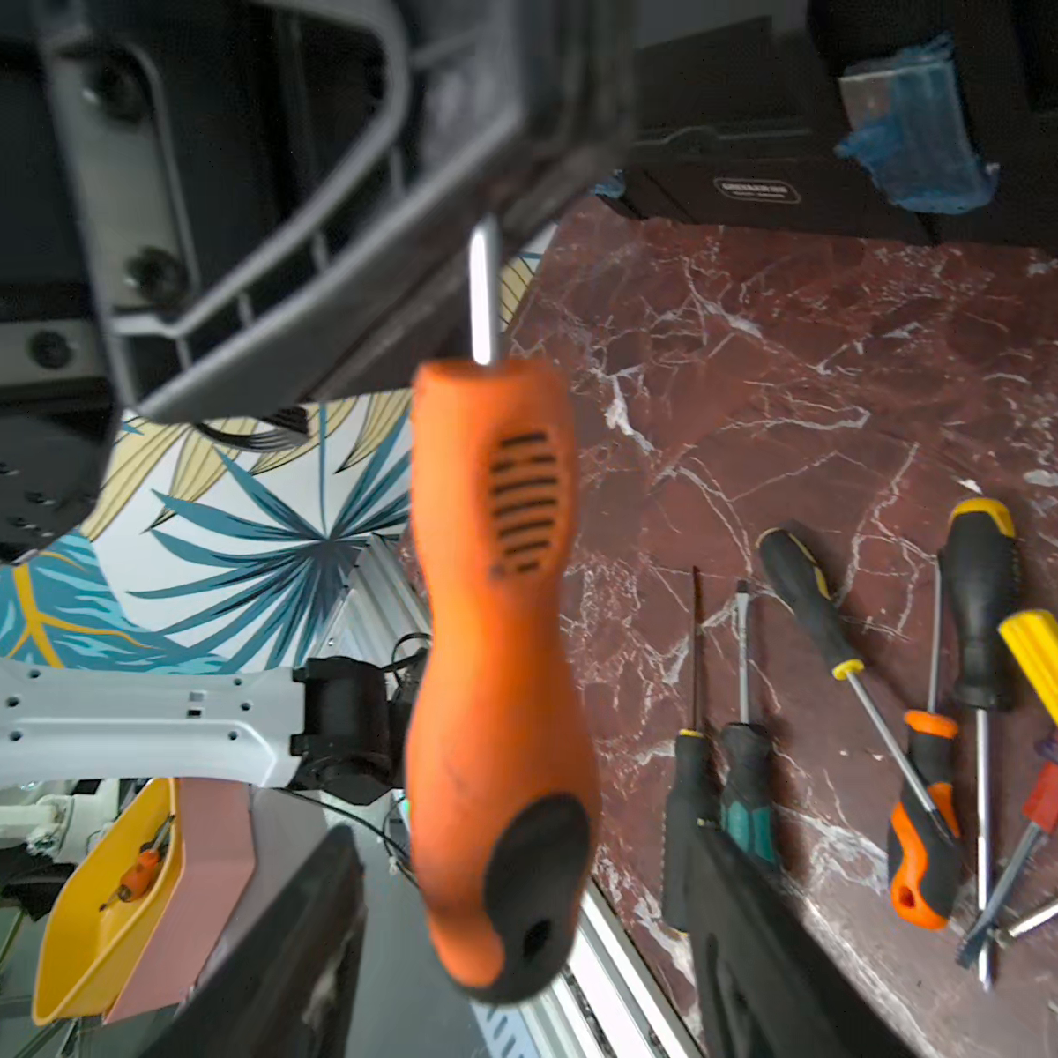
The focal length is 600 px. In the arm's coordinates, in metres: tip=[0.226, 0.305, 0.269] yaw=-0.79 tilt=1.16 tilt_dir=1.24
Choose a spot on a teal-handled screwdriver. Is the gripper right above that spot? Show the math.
Teal-handled screwdriver: pixel (746, 799)
Spot straight below the gripper: (944, 870)
Offset right in the picture ≈ -0.079 m
Offset up in the picture ≈ 0.030 m
Picture right, in the arm's axes = (cos(yaw), sin(yaw)) = (cos(-0.79), sin(-0.79)) = (0.704, -0.710)
Picture up, in the arm's axes = (-sin(yaw), cos(yaw)) = (0.710, 0.704)
Move = offset right × picture right + offset up × picture up = -0.079 × (0.704, -0.710) + 0.030 × (0.710, 0.704) = (-0.034, 0.077) m
Goal = tip + move = (0.226, 0.305) + (-0.034, 0.077) = (0.192, 0.382) m
Distance to move = √((-0.034)² + 0.077²) = 0.084 m
Lined up (within 0.02 m)? 0.084 ≥ 0.02, so no
